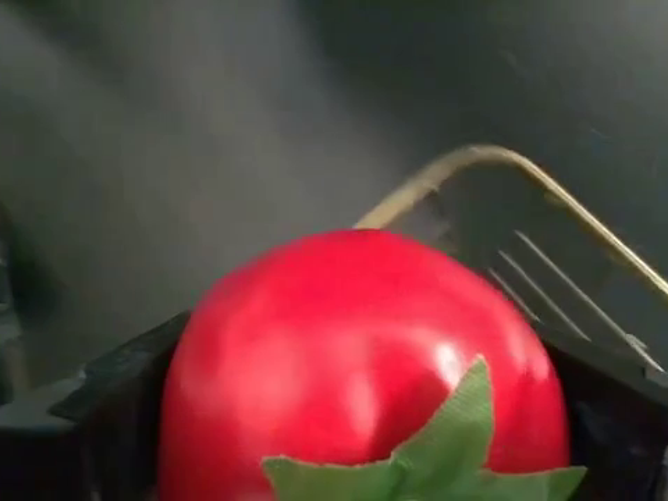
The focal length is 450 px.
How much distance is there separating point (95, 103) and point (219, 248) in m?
0.169

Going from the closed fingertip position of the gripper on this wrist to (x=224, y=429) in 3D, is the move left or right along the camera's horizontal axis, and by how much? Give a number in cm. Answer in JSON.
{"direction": "left", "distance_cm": 2.0}

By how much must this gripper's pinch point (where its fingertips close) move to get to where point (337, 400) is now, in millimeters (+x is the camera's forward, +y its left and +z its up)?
(-47, 4, -2)

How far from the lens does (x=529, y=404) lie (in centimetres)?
6.9

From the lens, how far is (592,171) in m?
0.258

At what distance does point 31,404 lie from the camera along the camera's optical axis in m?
0.060

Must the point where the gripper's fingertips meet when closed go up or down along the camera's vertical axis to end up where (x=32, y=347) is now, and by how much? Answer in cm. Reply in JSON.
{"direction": "down", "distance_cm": 5.3}

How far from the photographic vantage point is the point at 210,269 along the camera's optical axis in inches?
11.75

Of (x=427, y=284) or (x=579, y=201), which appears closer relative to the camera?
(x=427, y=284)

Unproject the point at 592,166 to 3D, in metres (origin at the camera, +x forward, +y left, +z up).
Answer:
(0.258, -0.144, 0.047)

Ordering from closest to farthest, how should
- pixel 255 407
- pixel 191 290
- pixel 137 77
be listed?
1. pixel 255 407
2. pixel 191 290
3. pixel 137 77

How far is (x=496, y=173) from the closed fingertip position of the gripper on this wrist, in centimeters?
19.4

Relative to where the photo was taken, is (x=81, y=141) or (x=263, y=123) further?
(x=81, y=141)

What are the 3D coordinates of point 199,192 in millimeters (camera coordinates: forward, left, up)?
(311, 94, 40)

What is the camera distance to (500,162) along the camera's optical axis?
10.61 inches

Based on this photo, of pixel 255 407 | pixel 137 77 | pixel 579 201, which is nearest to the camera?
pixel 255 407

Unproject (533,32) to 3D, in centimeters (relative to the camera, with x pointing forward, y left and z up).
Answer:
(28.0, -12.1, 13.3)

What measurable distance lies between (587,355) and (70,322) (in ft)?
1.097

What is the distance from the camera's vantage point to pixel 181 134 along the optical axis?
0.324 meters

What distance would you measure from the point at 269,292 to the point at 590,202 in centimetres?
23.9

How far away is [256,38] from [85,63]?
6.00 inches

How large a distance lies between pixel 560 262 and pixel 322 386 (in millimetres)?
227

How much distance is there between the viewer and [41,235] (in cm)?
33.6

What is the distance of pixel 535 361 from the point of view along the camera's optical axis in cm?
7.4

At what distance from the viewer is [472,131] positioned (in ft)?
0.907

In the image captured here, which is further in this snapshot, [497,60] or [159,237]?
[159,237]

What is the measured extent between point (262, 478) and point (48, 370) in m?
0.324
